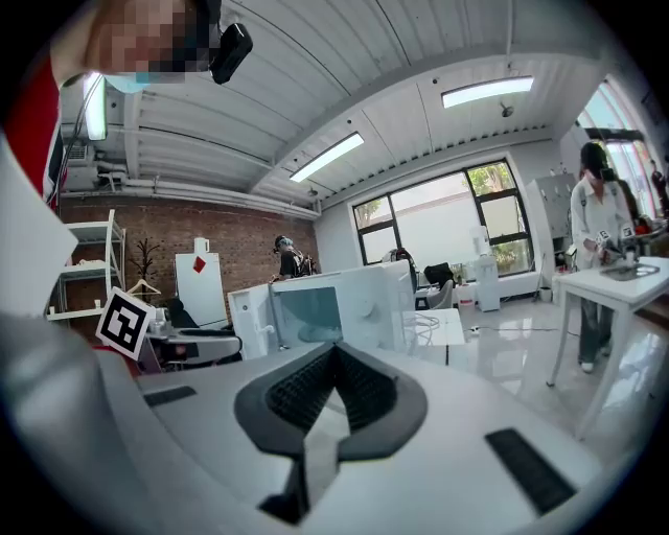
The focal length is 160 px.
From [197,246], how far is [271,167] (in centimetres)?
140.8

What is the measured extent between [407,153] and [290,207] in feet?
7.688

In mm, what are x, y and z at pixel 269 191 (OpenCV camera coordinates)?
(-1293, -1404, 2779)

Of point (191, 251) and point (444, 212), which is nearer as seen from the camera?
point (191, 251)

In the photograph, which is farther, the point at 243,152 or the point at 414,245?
the point at 414,245

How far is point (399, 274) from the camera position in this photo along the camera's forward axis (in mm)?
354

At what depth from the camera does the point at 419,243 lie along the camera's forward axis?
109.97 inches

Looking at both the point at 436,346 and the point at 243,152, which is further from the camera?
the point at 243,152

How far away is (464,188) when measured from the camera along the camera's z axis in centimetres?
223.4

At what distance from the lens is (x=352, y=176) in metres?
2.817

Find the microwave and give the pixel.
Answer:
(335, 308)

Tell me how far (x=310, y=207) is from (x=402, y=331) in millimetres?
3801

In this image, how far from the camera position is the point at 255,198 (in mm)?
2355

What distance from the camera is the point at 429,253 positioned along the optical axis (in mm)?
2703

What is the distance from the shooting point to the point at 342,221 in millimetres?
3504

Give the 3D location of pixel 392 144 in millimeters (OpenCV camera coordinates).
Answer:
(872, -1848, 2032)

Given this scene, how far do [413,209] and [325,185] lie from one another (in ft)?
5.917

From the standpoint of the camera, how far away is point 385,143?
200.2 centimetres
